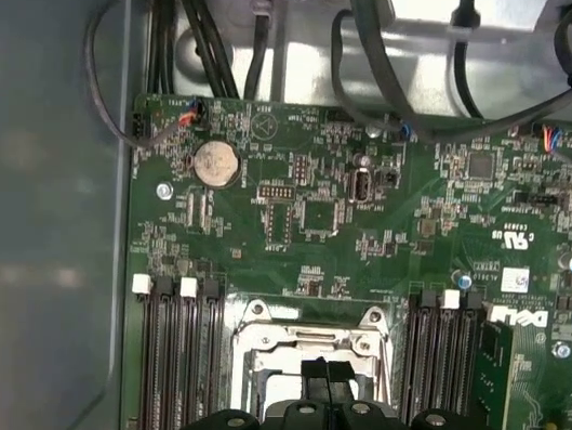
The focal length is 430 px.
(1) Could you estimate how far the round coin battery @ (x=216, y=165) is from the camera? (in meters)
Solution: 0.194 meters
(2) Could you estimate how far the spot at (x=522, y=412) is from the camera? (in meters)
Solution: 0.206 meters
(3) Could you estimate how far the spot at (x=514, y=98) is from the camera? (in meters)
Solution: 0.209 meters
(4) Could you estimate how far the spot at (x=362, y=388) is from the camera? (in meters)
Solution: 0.200 meters
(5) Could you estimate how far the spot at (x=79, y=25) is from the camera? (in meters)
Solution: 0.152 meters
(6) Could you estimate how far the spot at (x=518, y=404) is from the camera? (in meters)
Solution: 0.206 meters
